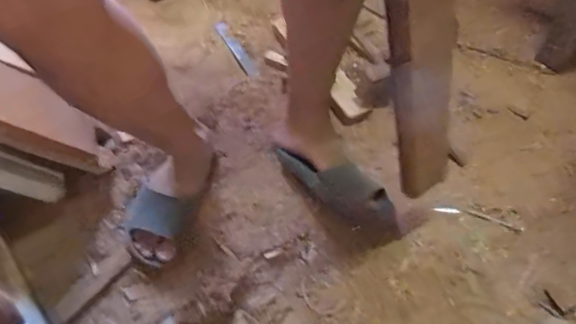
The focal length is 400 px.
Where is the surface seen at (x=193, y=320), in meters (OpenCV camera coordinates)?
(-0.155, 0.261, 0.663)

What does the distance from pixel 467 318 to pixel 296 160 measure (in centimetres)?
41.3

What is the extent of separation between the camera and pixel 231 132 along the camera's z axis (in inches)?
33.28

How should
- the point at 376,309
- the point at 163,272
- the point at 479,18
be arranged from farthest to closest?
the point at 479,18
the point at 163,272
the point at 376,309

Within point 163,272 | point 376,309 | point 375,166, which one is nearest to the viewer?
point 376,309

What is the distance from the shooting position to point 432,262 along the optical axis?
663mm

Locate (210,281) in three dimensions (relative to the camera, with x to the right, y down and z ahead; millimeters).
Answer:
(-130, 203, 685)

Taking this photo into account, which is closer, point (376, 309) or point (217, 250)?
point (376, 309)

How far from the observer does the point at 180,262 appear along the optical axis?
71.2 centimetres

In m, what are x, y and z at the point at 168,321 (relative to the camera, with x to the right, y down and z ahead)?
(-0.196, 0.264, 0.668)

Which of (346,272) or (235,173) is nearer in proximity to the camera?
(346,272)

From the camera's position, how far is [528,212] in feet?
2.285

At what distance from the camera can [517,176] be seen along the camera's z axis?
2.458 feet

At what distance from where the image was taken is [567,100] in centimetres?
81.5

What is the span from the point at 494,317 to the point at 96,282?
26.32 inches

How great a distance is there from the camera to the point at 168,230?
2.438 feet

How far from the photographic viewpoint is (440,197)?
0.715 meters

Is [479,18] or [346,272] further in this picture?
[479,18]

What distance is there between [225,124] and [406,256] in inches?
17.78

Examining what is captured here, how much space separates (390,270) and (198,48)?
0.653 m

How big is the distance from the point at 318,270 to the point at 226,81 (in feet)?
1.547

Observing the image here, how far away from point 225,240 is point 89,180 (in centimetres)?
28.6

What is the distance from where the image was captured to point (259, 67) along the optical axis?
92.6 centimetres
